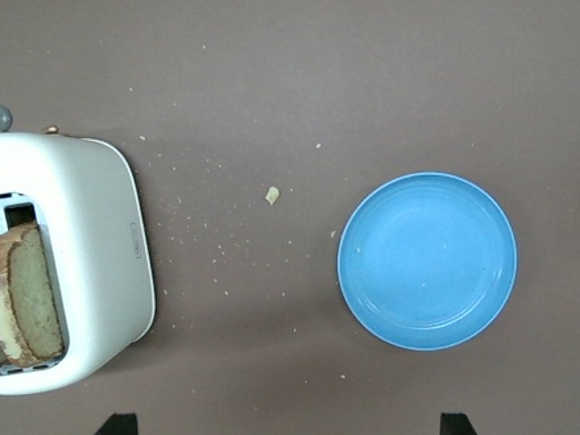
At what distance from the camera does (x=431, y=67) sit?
22.04 inches

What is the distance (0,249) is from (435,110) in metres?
0.438

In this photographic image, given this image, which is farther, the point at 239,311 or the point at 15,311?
the point at 239,311

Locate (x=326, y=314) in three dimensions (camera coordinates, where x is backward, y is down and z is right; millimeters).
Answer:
(-586, 112, 42)

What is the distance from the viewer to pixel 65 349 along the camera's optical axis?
442mm

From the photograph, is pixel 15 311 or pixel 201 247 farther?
pixel 201 247

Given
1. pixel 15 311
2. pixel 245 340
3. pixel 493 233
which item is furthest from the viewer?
pixel 245 340

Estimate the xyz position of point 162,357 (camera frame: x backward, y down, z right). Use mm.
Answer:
(-599, 164, -147)

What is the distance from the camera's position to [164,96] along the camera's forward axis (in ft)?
1.895

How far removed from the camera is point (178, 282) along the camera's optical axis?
59.2cm

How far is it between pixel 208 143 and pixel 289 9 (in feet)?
0.558

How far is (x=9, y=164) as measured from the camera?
0.428 m

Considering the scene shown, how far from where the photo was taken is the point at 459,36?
1.823 feet

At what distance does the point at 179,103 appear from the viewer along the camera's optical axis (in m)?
0.577

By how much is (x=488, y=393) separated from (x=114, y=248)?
1.466 feet

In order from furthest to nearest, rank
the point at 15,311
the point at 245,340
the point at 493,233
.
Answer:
the point at 245,340 → the point at 493,233 → the point at 15,311

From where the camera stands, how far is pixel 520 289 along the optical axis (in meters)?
0.572

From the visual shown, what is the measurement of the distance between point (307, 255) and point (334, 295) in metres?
0.056

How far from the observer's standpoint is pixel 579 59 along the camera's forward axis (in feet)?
1.803

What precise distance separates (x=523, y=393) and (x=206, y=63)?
527 mm

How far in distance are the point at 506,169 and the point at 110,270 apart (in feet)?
1.413

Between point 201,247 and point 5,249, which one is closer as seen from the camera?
point 5,249

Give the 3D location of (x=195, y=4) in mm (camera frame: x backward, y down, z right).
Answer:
(-568, -232, -102)
